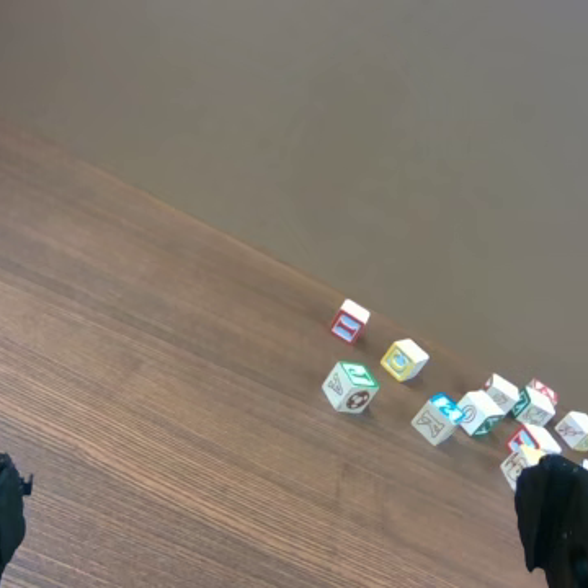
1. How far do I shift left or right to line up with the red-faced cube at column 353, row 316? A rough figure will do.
Estimate: 73 mm to the right.
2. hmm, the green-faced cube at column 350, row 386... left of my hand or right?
My answer: right.
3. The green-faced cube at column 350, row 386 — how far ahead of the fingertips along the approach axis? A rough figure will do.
Roughly 281 mm ahead of the tips.
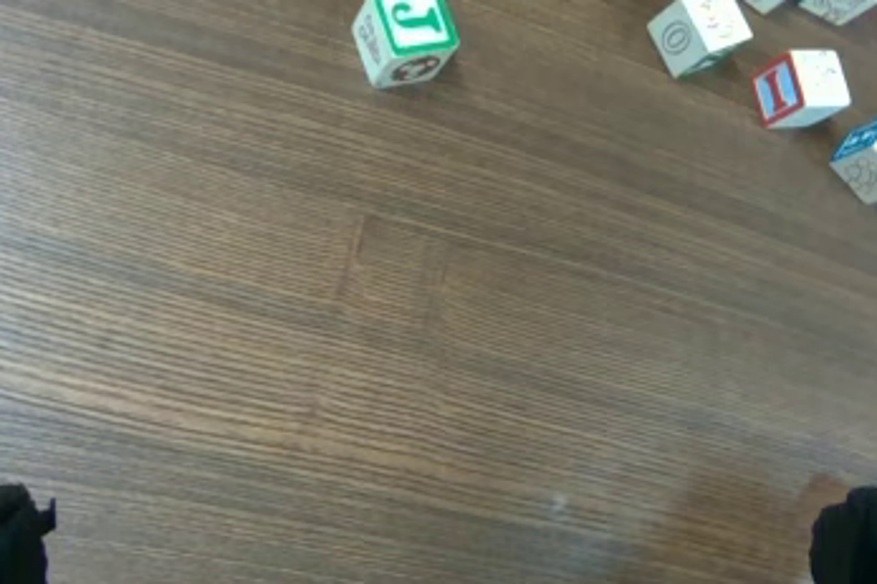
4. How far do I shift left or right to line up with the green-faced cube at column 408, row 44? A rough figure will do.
Estimate: 15 mm to the left.
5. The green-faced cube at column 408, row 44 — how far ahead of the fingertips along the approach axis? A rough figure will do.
Roughly 247 mm ahead of the tips.
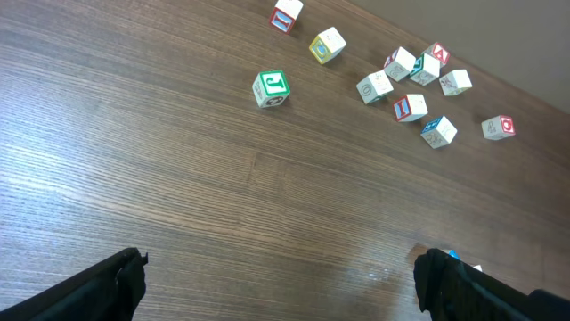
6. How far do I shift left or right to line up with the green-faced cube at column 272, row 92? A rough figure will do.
Estimate: 15 mm to the left.
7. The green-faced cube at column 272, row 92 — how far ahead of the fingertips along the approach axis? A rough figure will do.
Roughly 247 mm ahead of the tips.
